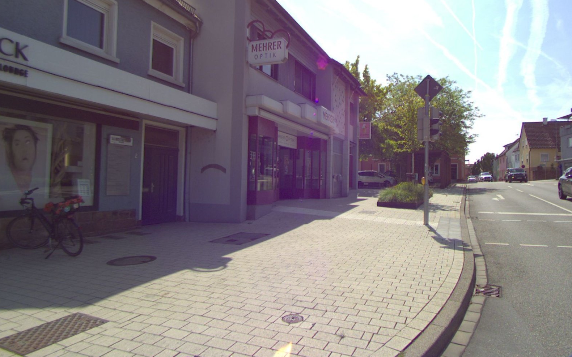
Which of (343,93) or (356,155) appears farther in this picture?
(356,155)

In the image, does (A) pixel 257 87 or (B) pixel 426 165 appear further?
(B) pixel 426 165

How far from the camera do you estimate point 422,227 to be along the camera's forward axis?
9270mm

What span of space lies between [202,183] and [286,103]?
3475 millimetres

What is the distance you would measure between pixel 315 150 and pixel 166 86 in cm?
855

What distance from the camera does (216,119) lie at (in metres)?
10.7

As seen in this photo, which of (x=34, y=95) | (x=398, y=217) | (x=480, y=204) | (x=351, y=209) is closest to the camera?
(x=34, y=95)

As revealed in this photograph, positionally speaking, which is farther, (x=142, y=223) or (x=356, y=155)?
(x=356, y=155)

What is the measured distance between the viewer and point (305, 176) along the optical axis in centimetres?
1526

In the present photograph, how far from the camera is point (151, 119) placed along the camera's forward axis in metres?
9.93

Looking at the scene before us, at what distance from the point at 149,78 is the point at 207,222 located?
167 inches

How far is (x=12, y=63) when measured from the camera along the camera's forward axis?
6050 millimetres

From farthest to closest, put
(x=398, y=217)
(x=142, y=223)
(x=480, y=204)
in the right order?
(x=480, y=204) → (x=398, y=217) → (x=142, y=223)

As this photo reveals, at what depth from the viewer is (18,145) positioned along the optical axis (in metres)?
7.65

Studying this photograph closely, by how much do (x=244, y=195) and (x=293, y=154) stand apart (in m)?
6.91

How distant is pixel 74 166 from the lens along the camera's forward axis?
9.09m

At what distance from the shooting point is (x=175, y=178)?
11053 millimetres

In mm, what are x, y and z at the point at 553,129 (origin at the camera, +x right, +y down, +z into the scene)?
(45221, -7976, 58415)

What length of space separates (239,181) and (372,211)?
4616 mm

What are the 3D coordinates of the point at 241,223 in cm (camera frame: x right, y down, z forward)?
(-125, 123, 1031)

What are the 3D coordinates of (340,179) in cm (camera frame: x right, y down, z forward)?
(259, 4, 1694)

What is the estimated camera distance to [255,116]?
10.5 metres

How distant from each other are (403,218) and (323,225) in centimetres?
284
